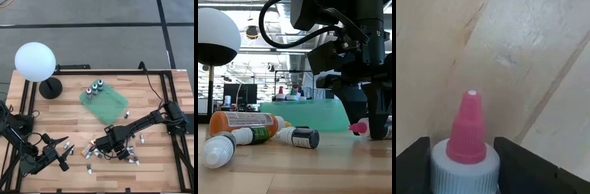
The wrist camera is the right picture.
Prompt: Check which of the pink-tipped bottle at (466, 136) and the spot at (508, 103) is farther from the camera. Answer in a sentence.
Response: Of the pink-tipped bottle at (466, 136) and the spot at (508, 103), the more remote from the camera is the spot at (508, 103).

Prompt: Check which of the spot at (554, 143) and the spot at (453, 71) is farther from the camera. Answer in a sentence.
Response: Of the spot at (554, 143) and the spot at (453, 71), the more remote from the camera is the spot at (554, 143).

Prompt: Quick sanity check: the spot at (524, 51) more than 2 inches out from the camera?
Response: Yes.

Prompt: Report the depth value at the spot at (477, 163). I need it in inches. No need to be exact. Answer in a sentence.
Response: The distance between the lens and the spot at (477, 163) is 4 inches.

Prompt: i need the depth for the spot at (490, 64)
I need it in inches. No need to be exact. Answer in a sentence.
Response: In camera coordinates, the spot at (490, 64) has a depth of 4 inches.

Prompt: Is distance camera to the spot at (532, 67) smaller than 6.1 inches?
Response: Yes.

